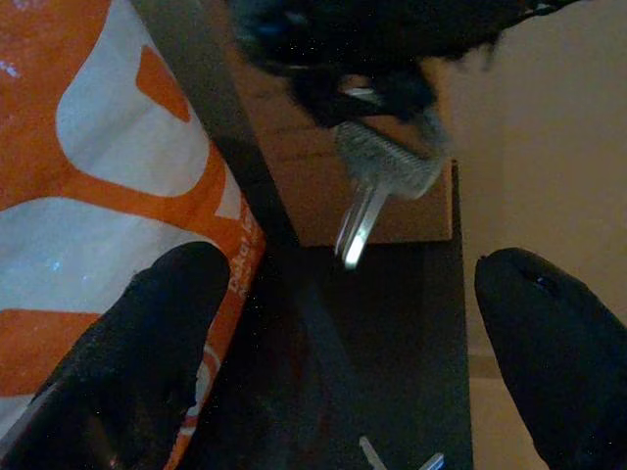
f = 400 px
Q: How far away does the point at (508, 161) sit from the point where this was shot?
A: ~0.545 meters
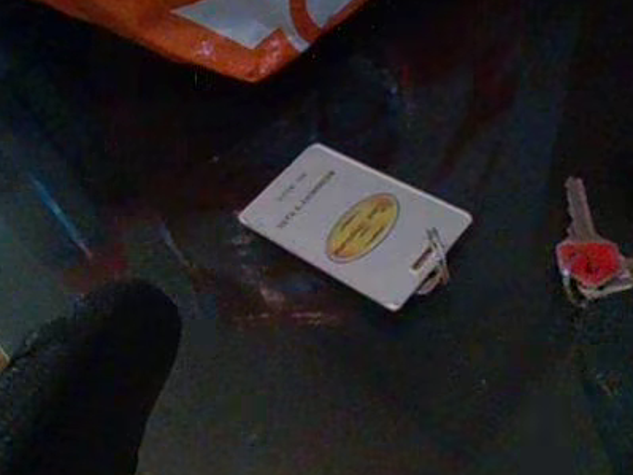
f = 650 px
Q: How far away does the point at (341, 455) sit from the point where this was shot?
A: ~0.220 meters
